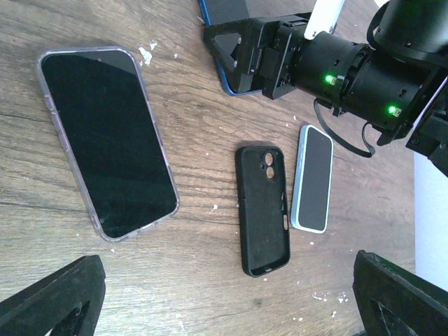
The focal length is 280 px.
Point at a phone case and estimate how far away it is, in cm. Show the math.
Position in the image: (262, 194)
Edges: (259, 146), (267, 272)
Apparent size = sqrt((267 - 259)**2 + (272 - 146)**2) = 126 px
Physical size ~ 15.3 cm
Depth = focal length * physical size / apparent size = 280 * 15.3 / 126 = 34.0 cm
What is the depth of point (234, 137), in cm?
31.7
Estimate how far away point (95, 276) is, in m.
0.090
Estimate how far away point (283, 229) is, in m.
0.355
